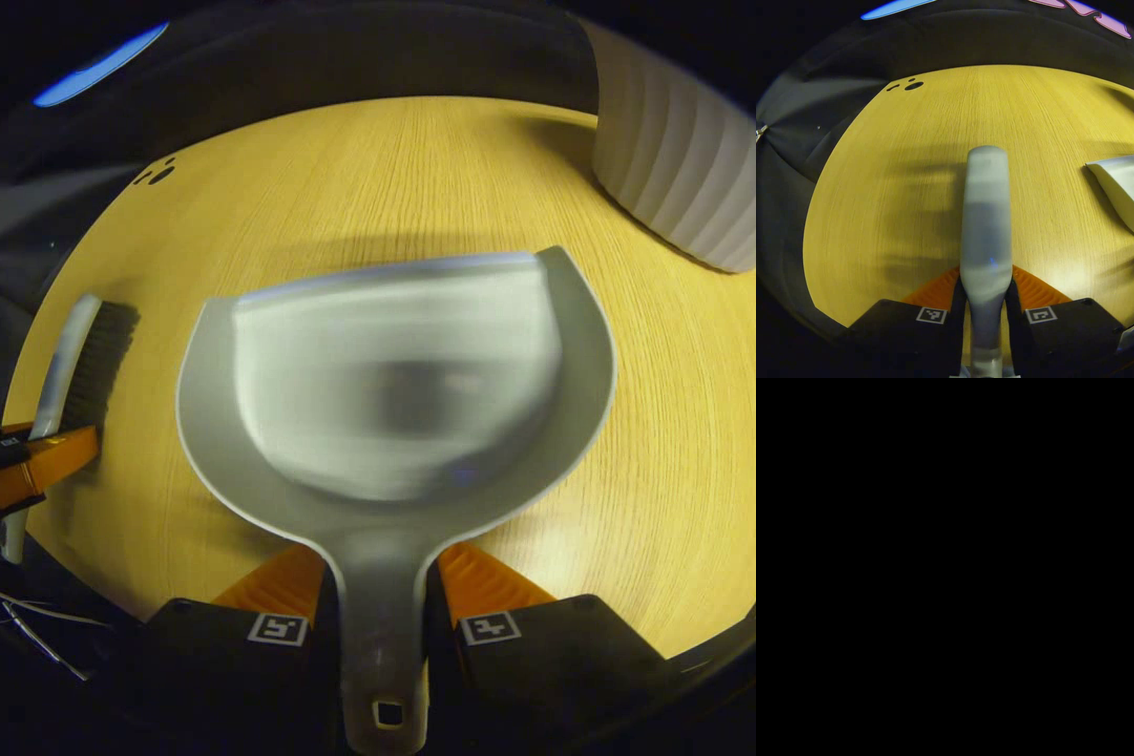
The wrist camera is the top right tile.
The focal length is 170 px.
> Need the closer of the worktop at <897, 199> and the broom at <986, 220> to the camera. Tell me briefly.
Looks like the broom.
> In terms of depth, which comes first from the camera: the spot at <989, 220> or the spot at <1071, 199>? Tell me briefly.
Going with the spot at <989, 220>.
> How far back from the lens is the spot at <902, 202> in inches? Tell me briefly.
Roughly 7 inches from the viewpoint.
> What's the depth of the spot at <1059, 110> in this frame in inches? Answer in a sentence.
I'd estimate 8 inches.
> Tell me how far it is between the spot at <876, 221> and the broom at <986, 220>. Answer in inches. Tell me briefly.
About 5 inches.
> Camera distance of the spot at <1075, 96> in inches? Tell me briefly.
8 inches or so.
